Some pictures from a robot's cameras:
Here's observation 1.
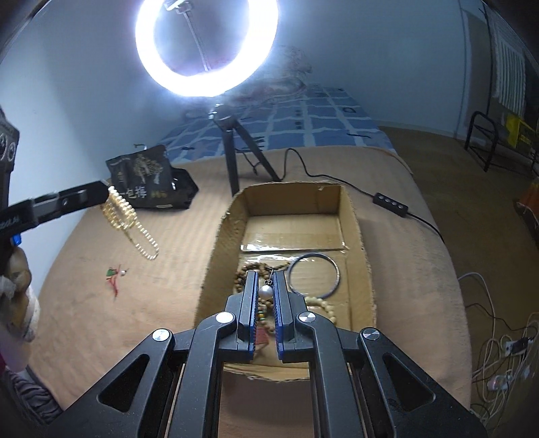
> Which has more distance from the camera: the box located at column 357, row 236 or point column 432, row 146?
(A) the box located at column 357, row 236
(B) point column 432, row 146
(B) point column 432, row 146
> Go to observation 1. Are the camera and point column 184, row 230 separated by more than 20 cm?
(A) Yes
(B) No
(A) Yes
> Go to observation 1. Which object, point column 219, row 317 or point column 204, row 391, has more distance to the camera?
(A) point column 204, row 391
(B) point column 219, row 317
(B) point column 219, row 317
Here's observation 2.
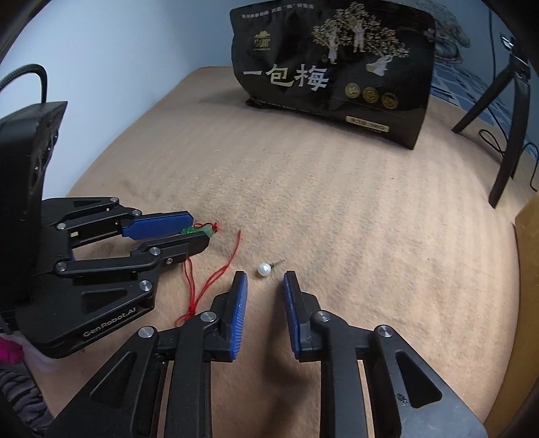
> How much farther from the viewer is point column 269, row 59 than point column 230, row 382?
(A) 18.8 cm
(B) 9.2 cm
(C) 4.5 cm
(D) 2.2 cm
(B) 9.2 cm
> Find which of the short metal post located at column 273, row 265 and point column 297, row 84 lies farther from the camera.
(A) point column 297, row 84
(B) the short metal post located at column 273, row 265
(A) point column 297, row 84
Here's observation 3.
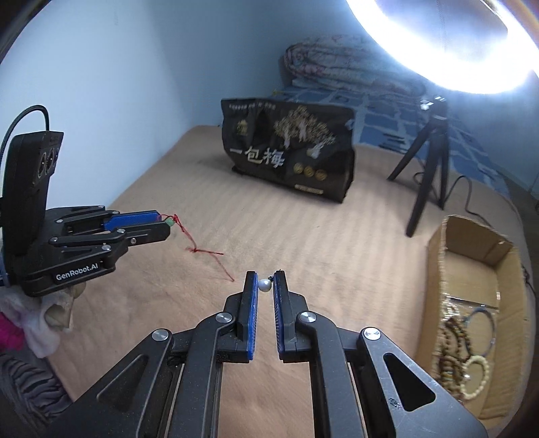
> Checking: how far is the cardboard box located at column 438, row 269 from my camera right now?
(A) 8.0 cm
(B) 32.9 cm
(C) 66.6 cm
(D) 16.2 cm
(D) 16.2 cm
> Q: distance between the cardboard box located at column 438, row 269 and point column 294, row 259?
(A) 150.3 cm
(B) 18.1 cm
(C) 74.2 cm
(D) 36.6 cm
(B) 18.1 cm
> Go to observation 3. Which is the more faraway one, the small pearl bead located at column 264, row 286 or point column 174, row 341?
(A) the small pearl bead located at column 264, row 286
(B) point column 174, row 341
(A) the small pearl bead located at column 264, row 286
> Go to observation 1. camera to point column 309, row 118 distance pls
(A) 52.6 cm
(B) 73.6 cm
(B) 73.6 cm
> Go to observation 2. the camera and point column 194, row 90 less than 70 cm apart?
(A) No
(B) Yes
(B) Yes
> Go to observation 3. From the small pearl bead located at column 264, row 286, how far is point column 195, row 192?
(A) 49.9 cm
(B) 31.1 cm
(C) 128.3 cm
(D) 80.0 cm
(B) 31.1 cm
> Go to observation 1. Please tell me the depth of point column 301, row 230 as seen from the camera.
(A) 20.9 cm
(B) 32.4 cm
(B) 32.4 cm
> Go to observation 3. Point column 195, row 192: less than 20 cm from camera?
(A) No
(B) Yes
(A) No
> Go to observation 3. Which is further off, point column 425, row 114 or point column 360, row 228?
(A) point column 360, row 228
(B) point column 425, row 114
(B) point column 425, row 114
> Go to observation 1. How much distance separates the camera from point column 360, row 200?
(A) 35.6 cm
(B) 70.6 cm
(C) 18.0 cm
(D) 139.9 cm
(A) 35.6 cm
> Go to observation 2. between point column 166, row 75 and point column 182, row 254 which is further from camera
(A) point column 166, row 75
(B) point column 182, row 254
(A) point column 166, row 75
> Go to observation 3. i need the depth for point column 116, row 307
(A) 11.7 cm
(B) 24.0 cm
(B) 24.0 cm
